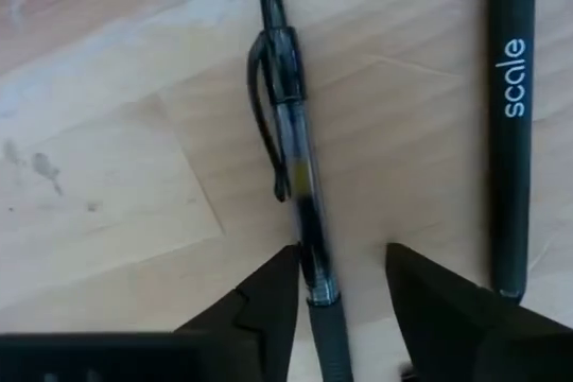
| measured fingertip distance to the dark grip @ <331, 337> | 1.0 inches |
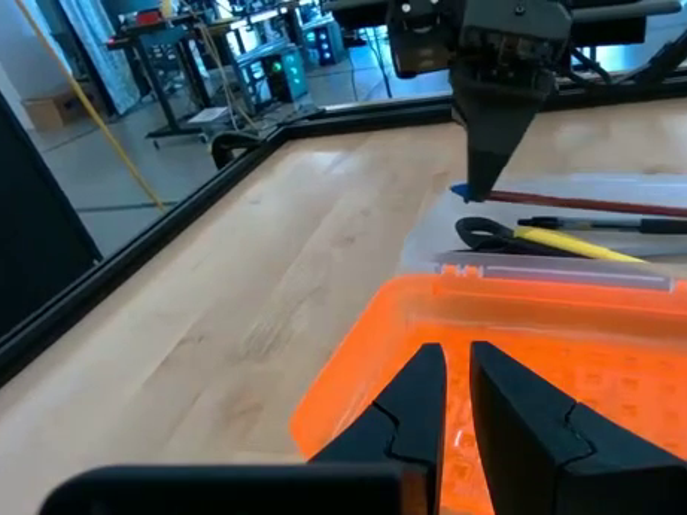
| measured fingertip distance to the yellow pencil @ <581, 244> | 9.1 inches |
